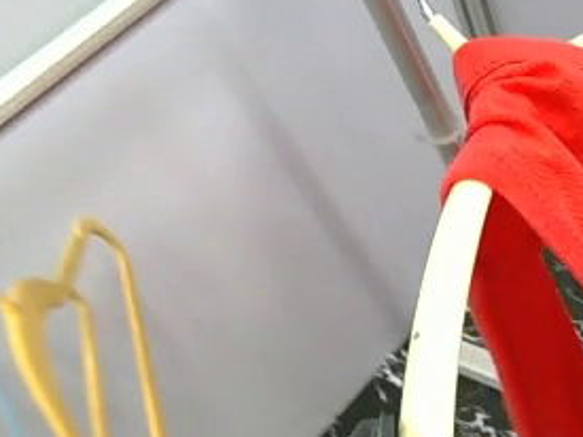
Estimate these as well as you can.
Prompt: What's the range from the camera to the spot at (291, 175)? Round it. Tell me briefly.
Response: It's roughly 81 centimetres from the lens.

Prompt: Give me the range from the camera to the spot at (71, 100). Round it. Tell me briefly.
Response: Somewhere near 67 centimetres.

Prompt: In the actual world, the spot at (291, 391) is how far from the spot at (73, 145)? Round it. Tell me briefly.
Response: Around 34 centimetres, point to point.

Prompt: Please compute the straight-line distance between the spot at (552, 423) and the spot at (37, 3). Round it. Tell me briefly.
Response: ~55 centimetres

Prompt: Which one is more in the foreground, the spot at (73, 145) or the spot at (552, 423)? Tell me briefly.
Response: The spot at (552, 423) is closest.

